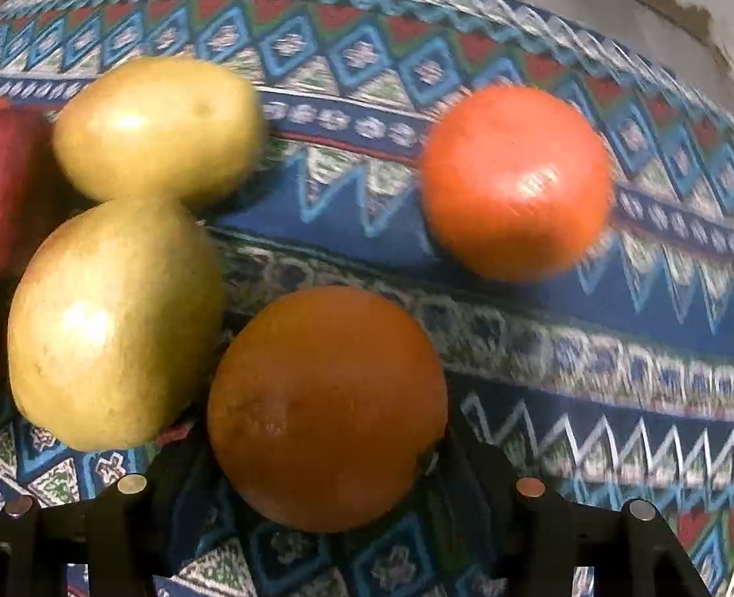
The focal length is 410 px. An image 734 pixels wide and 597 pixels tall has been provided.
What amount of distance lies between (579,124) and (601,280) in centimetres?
7.0

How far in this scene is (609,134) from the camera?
166mm

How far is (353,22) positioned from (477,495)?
8.06 inches

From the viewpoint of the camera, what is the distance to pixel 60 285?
75 mm

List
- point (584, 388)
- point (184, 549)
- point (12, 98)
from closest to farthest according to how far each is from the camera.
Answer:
point (184, 549) → point (584, 388) → point (12, 98)

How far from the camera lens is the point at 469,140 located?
4.40 inches

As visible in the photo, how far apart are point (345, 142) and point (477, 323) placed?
0.09 meters

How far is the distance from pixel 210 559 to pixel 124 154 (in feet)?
0.45

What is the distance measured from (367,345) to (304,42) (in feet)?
0.54

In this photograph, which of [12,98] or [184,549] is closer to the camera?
[184,549]

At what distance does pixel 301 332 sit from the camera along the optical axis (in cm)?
8.7

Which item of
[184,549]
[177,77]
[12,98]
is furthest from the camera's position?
[12,98]

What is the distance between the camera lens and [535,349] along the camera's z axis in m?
0.14

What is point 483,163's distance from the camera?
0.358ft

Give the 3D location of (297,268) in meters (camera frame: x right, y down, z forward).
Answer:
(-0.026, -0.011, 0.148)

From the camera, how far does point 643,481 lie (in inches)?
4.73

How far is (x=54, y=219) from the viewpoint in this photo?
0.12 m

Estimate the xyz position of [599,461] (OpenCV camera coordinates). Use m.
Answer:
(0.088, 0.060, 0.126)

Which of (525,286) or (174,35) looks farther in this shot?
(174,35)

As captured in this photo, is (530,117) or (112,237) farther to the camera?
(530,117)

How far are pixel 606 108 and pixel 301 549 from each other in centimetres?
23.7

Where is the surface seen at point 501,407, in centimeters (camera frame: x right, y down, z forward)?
(4.8, 3.8, 13.4)

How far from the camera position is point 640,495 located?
0.12 metres
